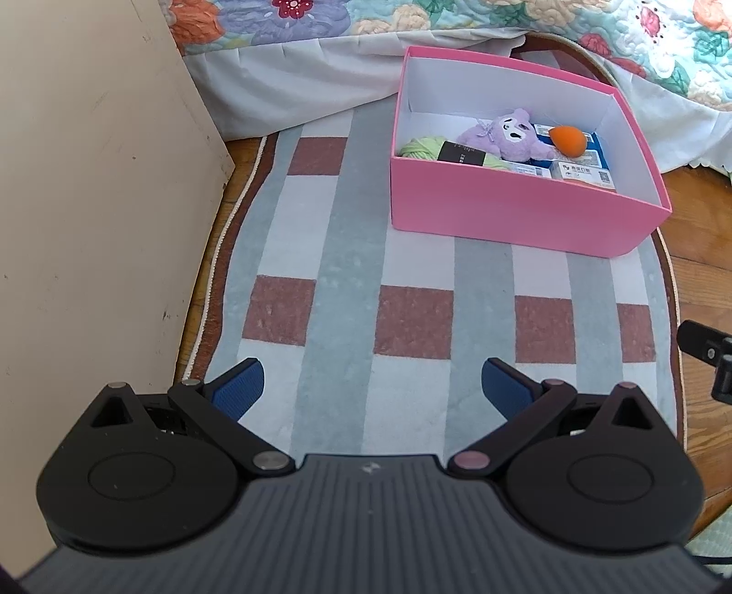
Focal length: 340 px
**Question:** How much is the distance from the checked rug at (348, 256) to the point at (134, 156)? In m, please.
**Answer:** 0.229

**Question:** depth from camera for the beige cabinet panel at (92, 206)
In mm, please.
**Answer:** 184

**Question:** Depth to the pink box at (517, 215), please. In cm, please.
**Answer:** 29.3

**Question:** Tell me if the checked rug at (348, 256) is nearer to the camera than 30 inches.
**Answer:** Yes.

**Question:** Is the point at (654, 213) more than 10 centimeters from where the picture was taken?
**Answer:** Yes.

